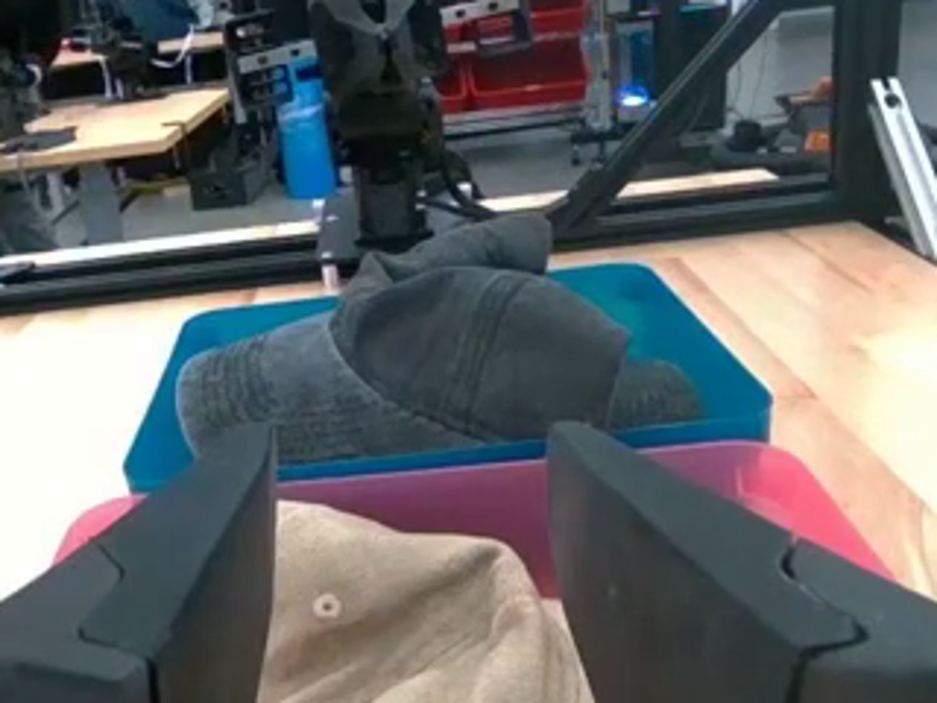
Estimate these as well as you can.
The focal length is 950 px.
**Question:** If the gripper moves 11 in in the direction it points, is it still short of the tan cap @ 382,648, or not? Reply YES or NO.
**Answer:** NO

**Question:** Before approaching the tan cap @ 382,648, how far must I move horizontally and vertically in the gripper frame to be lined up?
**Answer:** 0.2 in to the right / 5.6 in down

